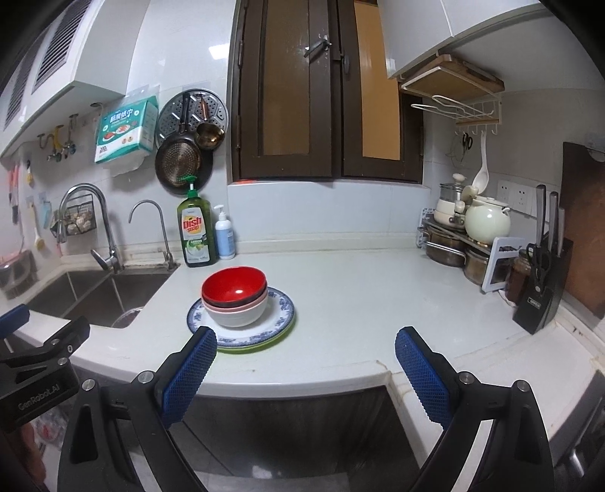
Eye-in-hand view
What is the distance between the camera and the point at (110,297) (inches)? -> 25.9 inches.
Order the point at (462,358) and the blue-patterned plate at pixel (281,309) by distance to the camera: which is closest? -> The point at (462,358).
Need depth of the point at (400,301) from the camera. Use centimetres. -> 51.5 centimetres.
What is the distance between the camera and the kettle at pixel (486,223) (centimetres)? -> 49.1 centimetres.
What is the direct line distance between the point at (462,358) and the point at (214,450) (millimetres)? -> 642 millimetres.
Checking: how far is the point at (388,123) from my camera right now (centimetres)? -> 76.1 centimetres.
